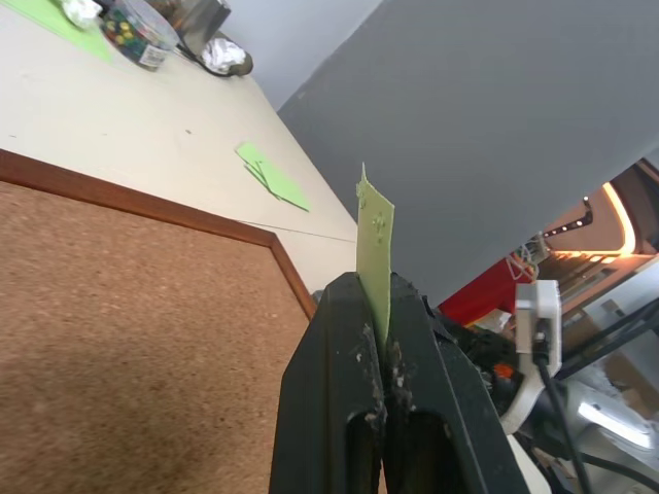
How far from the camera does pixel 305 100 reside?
85.9cm

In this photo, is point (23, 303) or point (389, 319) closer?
point (389, 319)

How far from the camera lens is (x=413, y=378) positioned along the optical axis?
61 mm

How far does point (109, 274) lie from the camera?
0.589 ft

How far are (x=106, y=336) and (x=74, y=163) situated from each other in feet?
0.388

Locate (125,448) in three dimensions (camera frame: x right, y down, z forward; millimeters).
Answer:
(-69, 67, 135)

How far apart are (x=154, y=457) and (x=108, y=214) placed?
12.3 centimetres

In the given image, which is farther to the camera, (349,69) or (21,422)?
(349,69)

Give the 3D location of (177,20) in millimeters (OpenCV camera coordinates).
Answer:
(-198, -306, 519)

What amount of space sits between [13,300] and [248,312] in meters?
0.124

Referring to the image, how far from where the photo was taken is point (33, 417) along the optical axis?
120 mm

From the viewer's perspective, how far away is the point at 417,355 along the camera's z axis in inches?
2.55

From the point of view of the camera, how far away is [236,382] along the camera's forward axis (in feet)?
0.643

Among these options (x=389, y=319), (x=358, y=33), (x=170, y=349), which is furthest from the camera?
(x=358, y=33)

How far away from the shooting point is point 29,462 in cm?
11.2

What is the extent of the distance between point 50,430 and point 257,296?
15.0cm

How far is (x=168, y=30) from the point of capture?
406 millimetres
